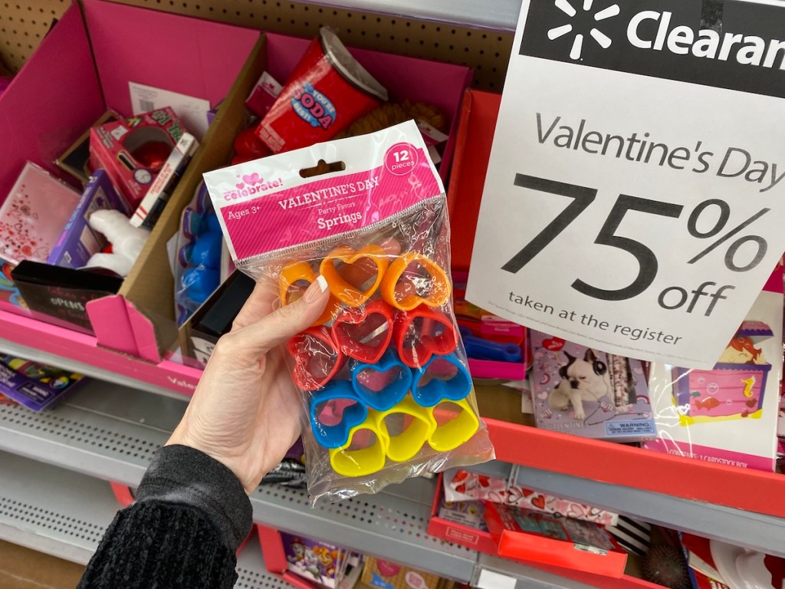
**Question:** Is the plastic packaged party favor bag more than 200 mm wide, edge to edge?
**Answer:** nope

**Question:** Let's figure out how wide the heart-shaped spring toy at (354, 272) is. Use millimetres. Roughly is fine. Leave out the unit.
**Answer:** 38

**Question:** Could you estimate how far the plastic packaged party favor bag is from the camera, in millimetres? Roughly is fine. Leave out the unit.
**Answer:** 409

